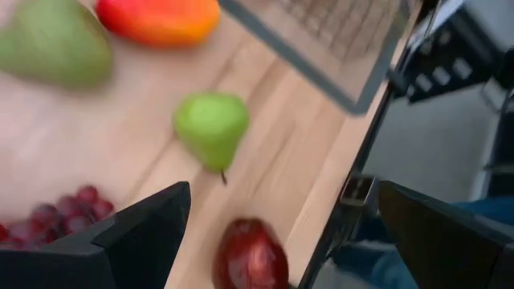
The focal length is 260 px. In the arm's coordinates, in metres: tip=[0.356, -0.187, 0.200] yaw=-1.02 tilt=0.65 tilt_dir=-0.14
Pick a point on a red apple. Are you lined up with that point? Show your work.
Red apple: at (250, 257)
Spot straight below the gripper: (189, 187)
Offset right in the picture ≈ 0.044 m
Offset up in the picture ≈ -0.064 m
Picture right, in the arm's axes = (cos(yaw), sin(yaw)) = (cos(-1.02), sin(-1.02)) = (0.523, -0.852)
Picture up, in the arm's axes = (-sin(yaw), cos(yaw)) = (0.852, 0.523)
Move = offset right * picture right + offset up * picture up = 0.044 * (0.523, -0.852) + (-0.064) * (0.852, 0.523) = (-0.032, -0.071) m
New position = tip + move = (0.356, -0.187) + (-0.032, -0.071) = (0.324, -0.258) m
Length of the move = sqrt((-0.032)^2 + (-0.071)^2) = 0.078 m
Lined up (within 0.02 m)? 0.078 >= 0.02, so no
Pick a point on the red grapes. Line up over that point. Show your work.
Red grapes: at (55, 217)
Spot straight below the gripper: (189, 187)
Offset right in the picture ≈ -0.115 m
Offset up in the picture ≈ -0.023 m
Picture right, in the arm's axes = (cos(yaw), sin(yaw)) = (cos(-1.02), sin(-1.02)) = (0.523, -0.852)
Picture up, in the arm's axes = (-sin(yaw), cos(yaw)) = (0.852, 0.523)
Move = offset right * picture right + offset up * picture up = -0.115 * (0.523, -0.852) + (-0.023) * (0.852, 0.523) = (-0.080, 0.086) m
New position = tip + move = (0.356, -0.187) + (-0.080, 0.086) = (0.276, -0.101) m
Length of the move = sqrt((-0.080)^2 + 0.086^2) = 0.117 m
Lined up before the move (within 0.02 m)? 0.117 >= 0.02, so no
